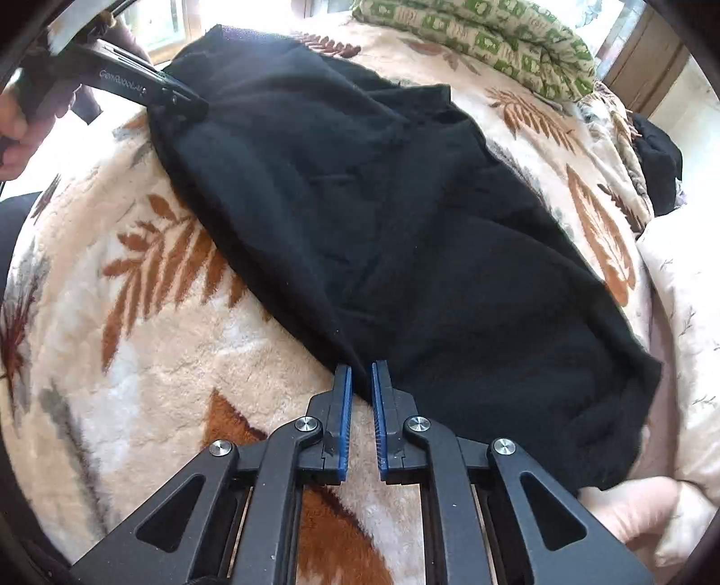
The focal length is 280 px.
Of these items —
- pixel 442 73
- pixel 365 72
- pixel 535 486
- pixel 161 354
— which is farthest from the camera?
pixel 442 73

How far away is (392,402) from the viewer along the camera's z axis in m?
0.091

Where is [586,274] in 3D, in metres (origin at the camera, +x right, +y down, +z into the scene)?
(0.160, -0.018, 0.145)

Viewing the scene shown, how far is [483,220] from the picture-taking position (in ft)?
0.514

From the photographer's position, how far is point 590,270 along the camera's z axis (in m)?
0.149

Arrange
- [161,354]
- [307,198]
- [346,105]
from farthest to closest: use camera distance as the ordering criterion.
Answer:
[346,105] > [307,198] > [161,354]

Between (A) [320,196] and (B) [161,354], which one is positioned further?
(A) [320,196]

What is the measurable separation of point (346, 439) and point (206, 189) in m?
0.146

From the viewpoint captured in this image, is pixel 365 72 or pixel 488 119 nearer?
pixel 365 72

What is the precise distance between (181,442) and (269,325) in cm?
7.4

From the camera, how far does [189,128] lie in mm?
148

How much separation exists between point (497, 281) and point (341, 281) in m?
0.088

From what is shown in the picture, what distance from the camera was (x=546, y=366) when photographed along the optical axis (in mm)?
132

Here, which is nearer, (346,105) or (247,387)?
(247,387)

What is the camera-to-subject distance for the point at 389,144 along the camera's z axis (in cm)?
16.4

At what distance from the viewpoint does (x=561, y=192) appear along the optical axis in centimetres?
20.3

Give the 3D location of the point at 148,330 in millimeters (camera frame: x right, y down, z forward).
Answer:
(-109, 16, 113)

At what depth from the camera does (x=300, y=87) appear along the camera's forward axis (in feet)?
0.549

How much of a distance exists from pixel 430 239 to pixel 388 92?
14.7 centimetres

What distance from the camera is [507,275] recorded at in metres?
0.146

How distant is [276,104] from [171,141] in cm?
8.3

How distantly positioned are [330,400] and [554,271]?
159 millimetres

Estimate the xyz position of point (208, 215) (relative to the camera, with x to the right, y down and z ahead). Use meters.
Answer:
(-0.085, -0.048, 0.136)
